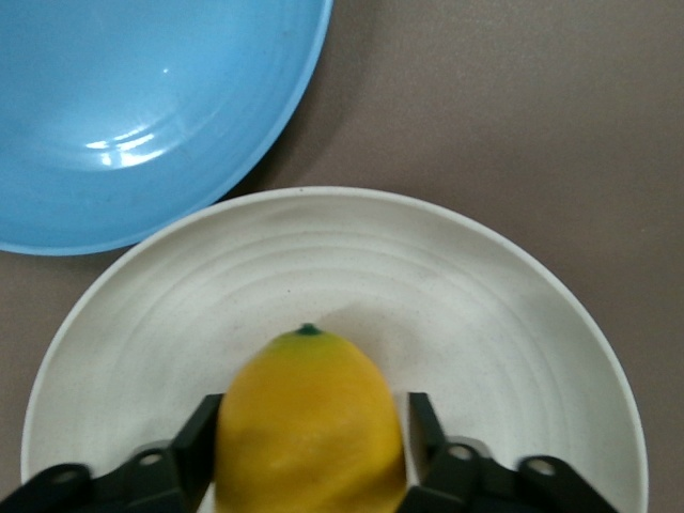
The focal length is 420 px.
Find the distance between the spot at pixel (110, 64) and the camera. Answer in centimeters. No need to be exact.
16 cm

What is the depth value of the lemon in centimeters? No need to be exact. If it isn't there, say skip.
11 cm

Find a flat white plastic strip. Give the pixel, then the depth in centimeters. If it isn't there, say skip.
skip

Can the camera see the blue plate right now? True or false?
true

